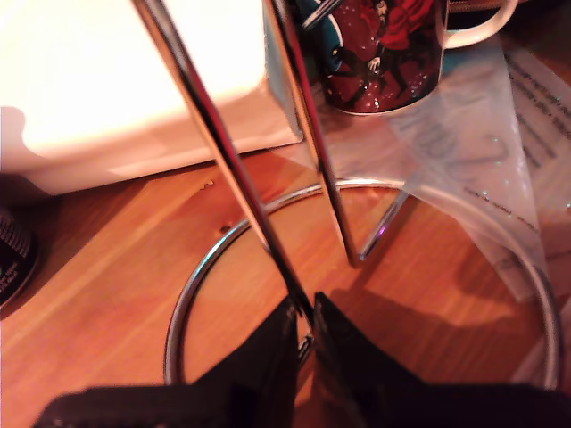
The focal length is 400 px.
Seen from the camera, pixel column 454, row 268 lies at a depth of 149 mm.
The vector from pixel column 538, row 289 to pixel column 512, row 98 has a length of 112 mm.
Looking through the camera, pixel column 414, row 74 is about 212 mm away.
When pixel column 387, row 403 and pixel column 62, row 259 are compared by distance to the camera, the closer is pixel column 387, row 403.
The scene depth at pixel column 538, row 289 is 135 mm.
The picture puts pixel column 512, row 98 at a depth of 203 mm.
